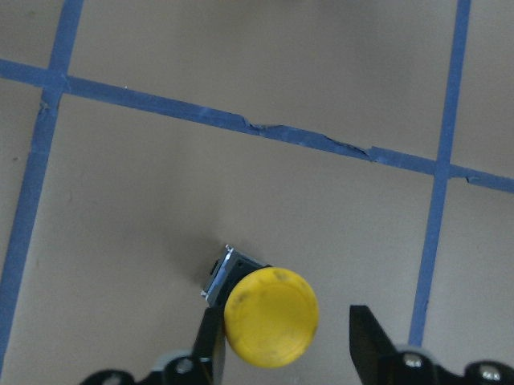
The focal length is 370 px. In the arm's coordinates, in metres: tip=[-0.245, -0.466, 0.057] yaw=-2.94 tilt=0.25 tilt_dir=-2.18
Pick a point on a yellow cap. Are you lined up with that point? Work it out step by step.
Yellow cap: at (271, 312)
Spot straight below the gripper: (286, 329)
Gap right in the picture ≈ -0.011 m
Gap up in the picture ≈ 0.012 m
Picture right, in the arm's axes = (cos(yaw), sin(yaw)) = (cos(-2.94), sin(-2.94)) = (-0.980, -0.200)
Picture up, in the arm's axes = (-sin(yaw), cos(yaw)) = (0.200, -0.980)
Move = gap right × picture right + gap up × picture up = -0.011 × (-0.980, -0.200) + 0.012 × (0.200, -0.980) = (0.013, -0.010) m
Goal = tip + move = (-0.245, -0.466) + (0.013, -0.010) = (-0.232, -0.476) m
Length of the move = √(0.013² + (-0.010)²) = 0.016 m
Lined up (within 0.02 m)? 0.016 < 0.02, so yes
